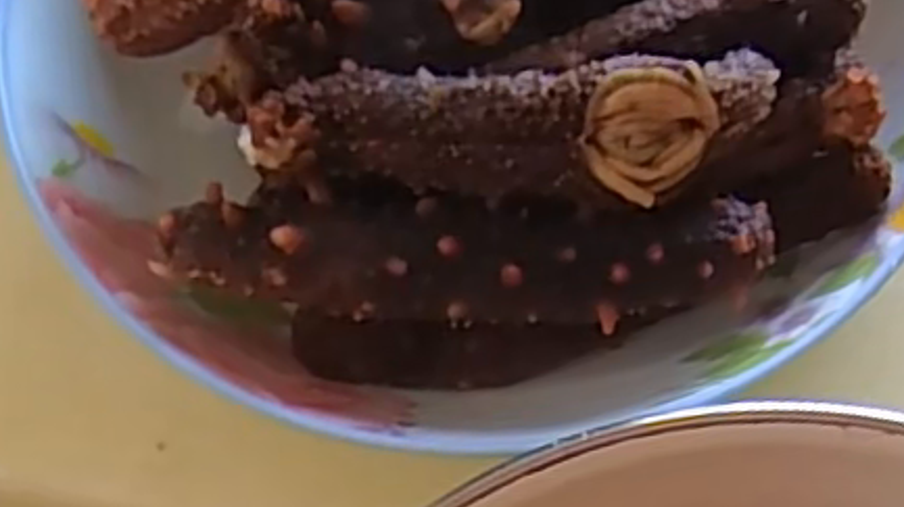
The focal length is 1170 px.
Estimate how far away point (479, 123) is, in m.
0.196
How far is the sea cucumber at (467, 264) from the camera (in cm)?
21.0
